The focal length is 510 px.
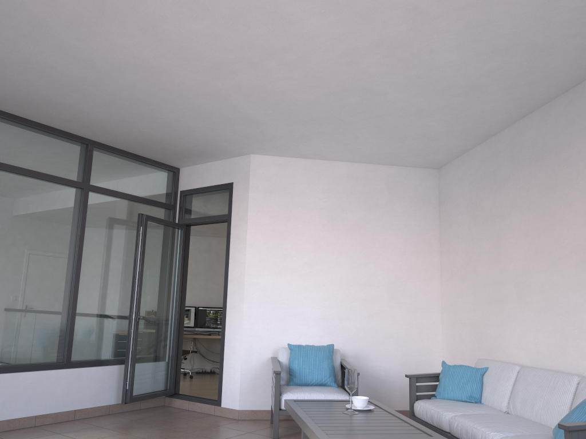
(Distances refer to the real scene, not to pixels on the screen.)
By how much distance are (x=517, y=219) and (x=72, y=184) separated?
4.38 metres

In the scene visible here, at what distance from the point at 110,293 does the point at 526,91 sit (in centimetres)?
454

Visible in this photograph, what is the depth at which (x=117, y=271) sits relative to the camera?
18.6 ft

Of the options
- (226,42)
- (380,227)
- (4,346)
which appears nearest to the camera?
(226,42)

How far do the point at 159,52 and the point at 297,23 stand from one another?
1.06 meters

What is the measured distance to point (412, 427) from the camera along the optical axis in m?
3.04

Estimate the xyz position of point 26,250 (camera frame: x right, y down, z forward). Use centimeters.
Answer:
(-255, 30, 486)

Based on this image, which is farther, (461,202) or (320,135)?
(461,202)

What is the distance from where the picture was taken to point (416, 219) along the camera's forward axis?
6.03 metres

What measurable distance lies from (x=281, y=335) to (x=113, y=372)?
1.85 metres

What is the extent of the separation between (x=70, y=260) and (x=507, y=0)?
4.53 meters

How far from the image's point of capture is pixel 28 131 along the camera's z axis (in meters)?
4.97

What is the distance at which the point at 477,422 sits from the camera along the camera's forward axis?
141 inches

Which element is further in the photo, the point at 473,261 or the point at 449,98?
the point at 473,261

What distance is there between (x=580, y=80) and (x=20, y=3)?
388cm

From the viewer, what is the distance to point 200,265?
33.7 feet

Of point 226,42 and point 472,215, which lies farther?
point 472,215

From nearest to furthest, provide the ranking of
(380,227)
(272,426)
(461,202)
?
(272,426) → (461,202) → (380,227)

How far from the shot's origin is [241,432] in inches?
188

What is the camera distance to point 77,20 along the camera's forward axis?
3212 millimetres

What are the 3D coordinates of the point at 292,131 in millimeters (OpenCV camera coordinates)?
(-9, -880, 5049)

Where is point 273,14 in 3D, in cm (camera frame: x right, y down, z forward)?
(-12, -125, 308)

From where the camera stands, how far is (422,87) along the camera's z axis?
157 inches
